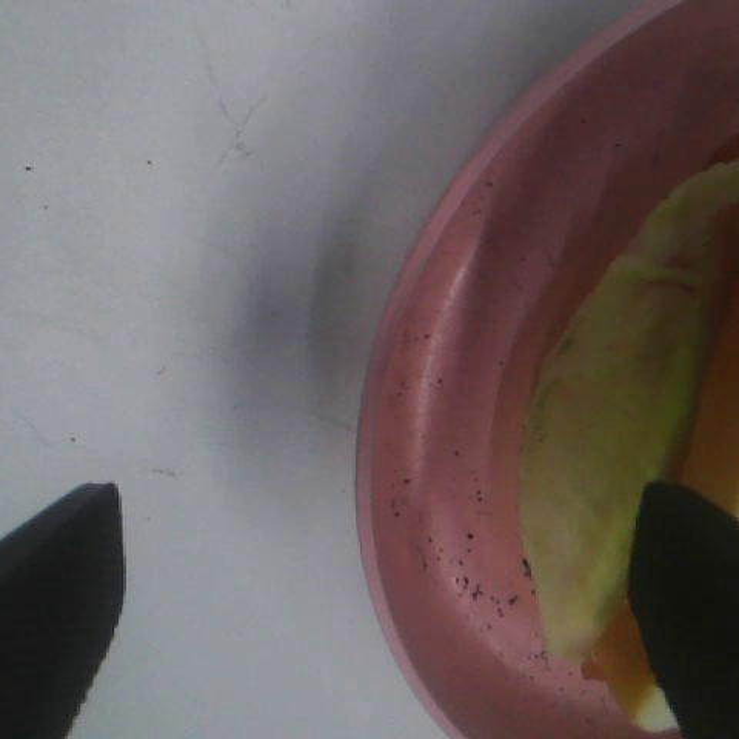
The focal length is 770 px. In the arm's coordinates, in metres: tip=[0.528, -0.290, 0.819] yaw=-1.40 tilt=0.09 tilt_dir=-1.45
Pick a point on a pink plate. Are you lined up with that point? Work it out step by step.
Pink plate: pixel (555, 193)
Where the gripper would land: (350, 368)
Offset right in the image ≈ 0.045 m
Offset up in the image ≈ 0.043 m
Image right, in the arm's axes = (cos(yaw), sin(yaw)) = (cos(-1.40), sin(-1.40)) = (0.170, -0.985)
Image up, in the arm's axes = (-sin(yaw), cos(yaw)) = (0.985, 0.170)
Move = offset right * image right + offset up * image up = 0.045 * (0.170, -0.985) + 0.043 * (0.985, 0.170) = (0.050, -0.037) m
Target = tip + move = (0.528, -0.290) + (0.050, -0.037) = (0.578, -0.327) m
Length of the move = sqrt(0.050^2 + (-0.037)^2) = 0.062 m
Lined up (within 0.02 m)? 0.062 >= 0.02, so no
